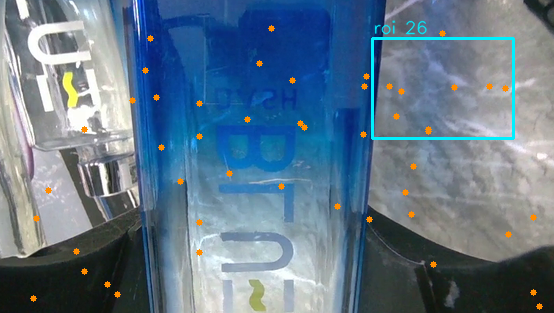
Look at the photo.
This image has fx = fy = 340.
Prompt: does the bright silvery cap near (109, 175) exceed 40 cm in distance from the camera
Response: No.

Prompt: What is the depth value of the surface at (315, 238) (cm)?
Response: Approximately 9.0 cm.

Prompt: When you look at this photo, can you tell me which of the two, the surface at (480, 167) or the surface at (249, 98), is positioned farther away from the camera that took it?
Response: The surface at (480, 167).

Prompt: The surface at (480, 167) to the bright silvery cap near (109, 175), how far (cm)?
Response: Approximately 19.9 cm.

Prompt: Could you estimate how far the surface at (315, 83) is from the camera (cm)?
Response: Approximately 7.7 cm.

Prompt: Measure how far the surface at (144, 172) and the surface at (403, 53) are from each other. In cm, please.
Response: Approximately 13.3 cm.

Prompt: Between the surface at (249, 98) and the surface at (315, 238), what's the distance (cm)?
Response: Approximately 4.1 cm.

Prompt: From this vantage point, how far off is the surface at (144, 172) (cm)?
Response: Approximately 8.3 cm.

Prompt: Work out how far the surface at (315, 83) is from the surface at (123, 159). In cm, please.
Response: Approximately 16.6 cm.

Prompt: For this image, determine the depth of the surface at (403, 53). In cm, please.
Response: Approximately 16.2 cm.

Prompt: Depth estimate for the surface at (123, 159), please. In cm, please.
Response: Approximately 20.7 cm.

